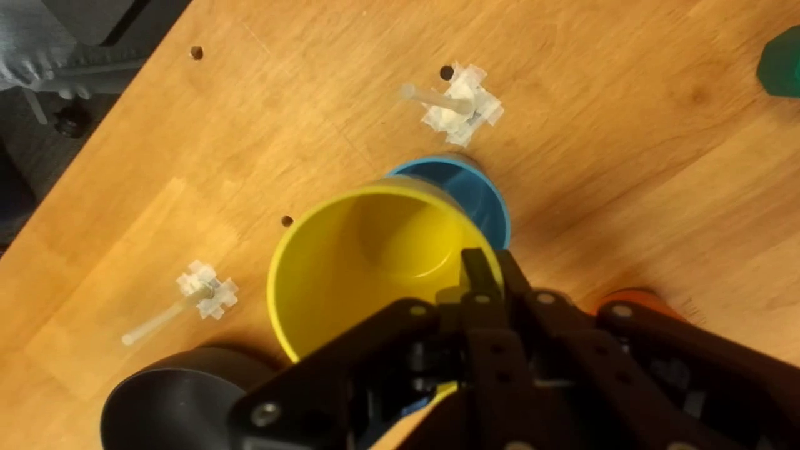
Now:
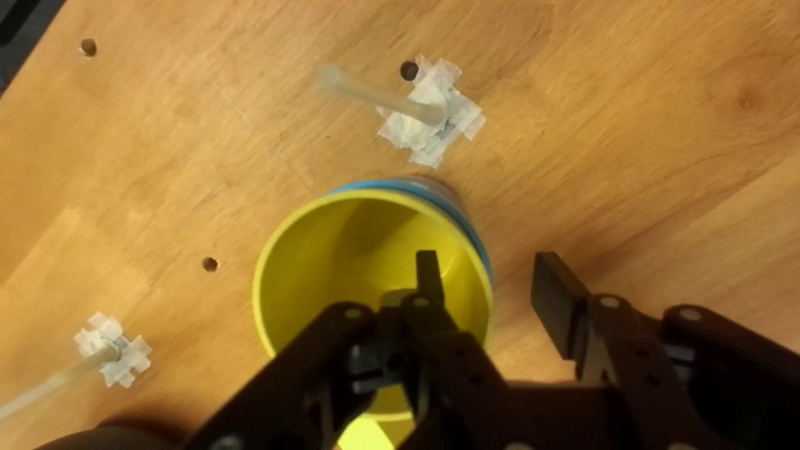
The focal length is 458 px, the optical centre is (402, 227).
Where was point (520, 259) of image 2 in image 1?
[529, 216]
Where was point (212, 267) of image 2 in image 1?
[289, 224]
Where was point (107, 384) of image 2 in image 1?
[202, 316]
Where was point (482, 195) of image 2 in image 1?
[500, 167]
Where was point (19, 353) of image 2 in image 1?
[131, 293]
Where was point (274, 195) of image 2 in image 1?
[340, 167]
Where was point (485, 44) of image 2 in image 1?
[505, 53]
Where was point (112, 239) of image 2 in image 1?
[210, 202]
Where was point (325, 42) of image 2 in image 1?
[382, 51]
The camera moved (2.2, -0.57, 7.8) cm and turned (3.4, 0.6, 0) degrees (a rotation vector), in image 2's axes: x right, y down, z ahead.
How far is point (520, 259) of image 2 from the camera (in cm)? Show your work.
Match in image 1: (529, 216)
Lens distortion: small
Without the rotation = (529, 216) rotated by (-3.4, -0.6, 0) degrees = (524, 243)
Shift in y = 243 − 259 = -16 px
Pixels from centre = 243 − 227 = 16 px
Depth = (focal length × move down − pixels from centre × move ahead) / shift = (458 × (-0.57) − 16 × 7.8) / (-16) = (-261.06 − 124.8) / (-16) = -385.86 / (-16) = 24.1 cm
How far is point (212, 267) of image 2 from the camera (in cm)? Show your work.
Match in image 1: (289, 224)
Lens distortion: small
Without the rotation = (289, 224) rotated by (-3.4, -0.6, 0) degrees = (284, 251)
Shift in x = 284 − 212 = 72 px
Pixels from centre = 284 − 402 = -118 px
Depth = (focal length × move right − pixels from centre × move ahead) / shift = (458 × 2.2 − (-118) × 7.8) / 72 = (1007.6 − (-920.4)) / 72 = 1928 / 72 = 26.8 cm
